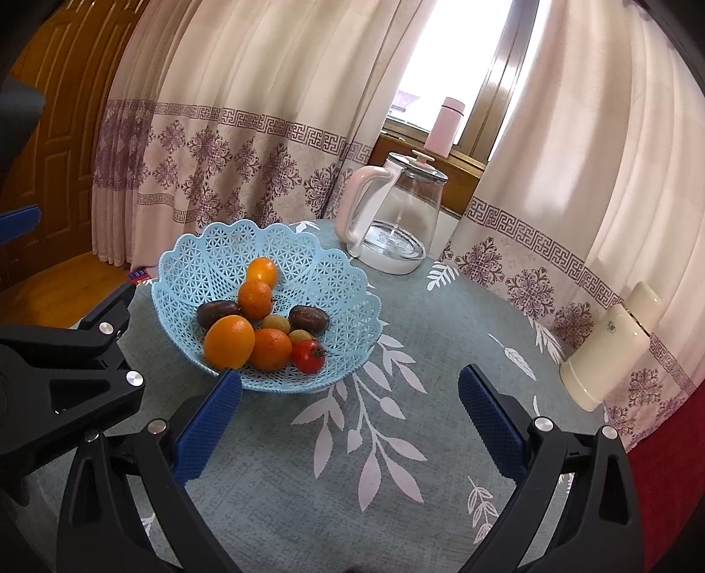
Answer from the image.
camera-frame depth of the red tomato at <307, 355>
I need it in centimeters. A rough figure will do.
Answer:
21 centimeters
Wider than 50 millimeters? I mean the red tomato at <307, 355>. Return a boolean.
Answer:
false
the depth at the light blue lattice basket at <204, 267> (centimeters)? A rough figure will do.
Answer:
26 centimeters
